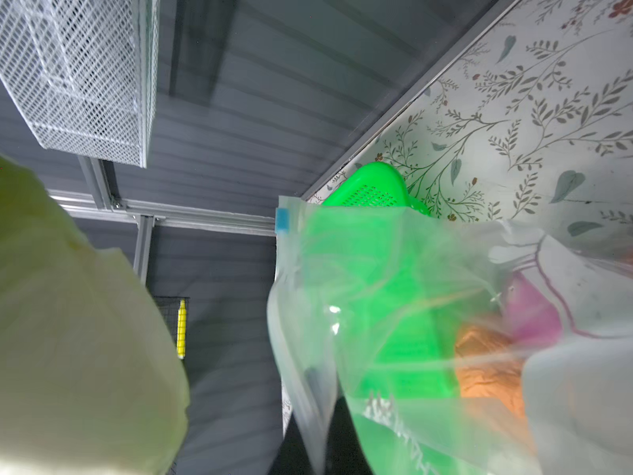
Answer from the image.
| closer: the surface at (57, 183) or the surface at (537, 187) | the surface at (537, 187) |
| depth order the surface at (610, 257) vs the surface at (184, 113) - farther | the surface at (184, 113) |
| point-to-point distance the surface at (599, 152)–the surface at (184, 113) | 21.5 inches |
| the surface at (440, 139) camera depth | 14.4 inches |
